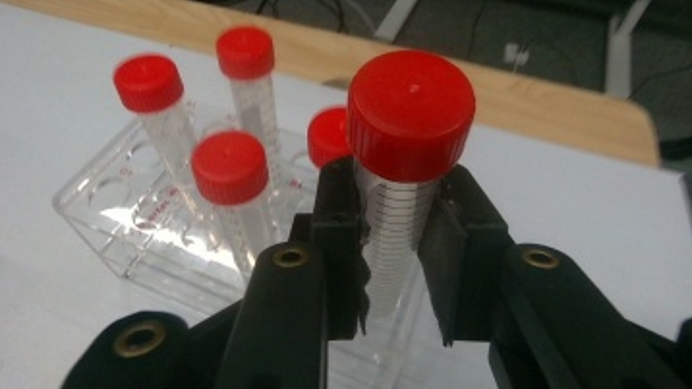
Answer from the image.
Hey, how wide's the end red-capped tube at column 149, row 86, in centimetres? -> 2.0 cm
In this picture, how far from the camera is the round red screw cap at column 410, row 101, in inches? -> 2.6 in
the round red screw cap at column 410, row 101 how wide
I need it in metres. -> 0.019 m
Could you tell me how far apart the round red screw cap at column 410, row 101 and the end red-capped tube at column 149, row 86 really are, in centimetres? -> 10.7 cm
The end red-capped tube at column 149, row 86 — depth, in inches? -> 5.5 in
